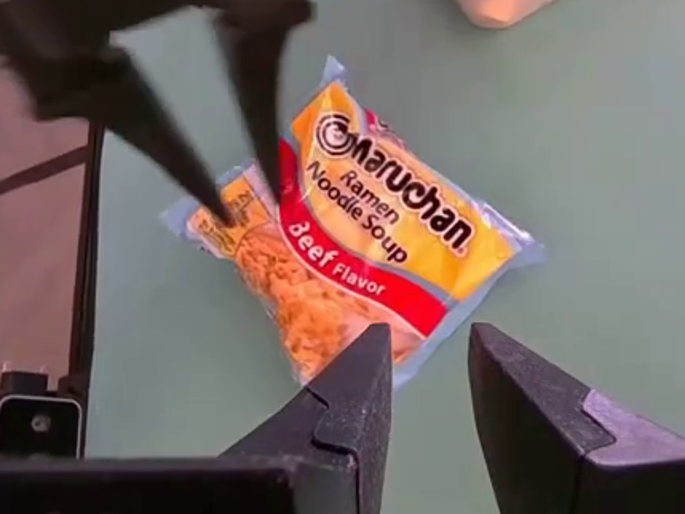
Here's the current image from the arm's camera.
Range to the packet at pixel (380, 233)? [inches] Number only. (Use 'null' if it's out of view.) 9.2
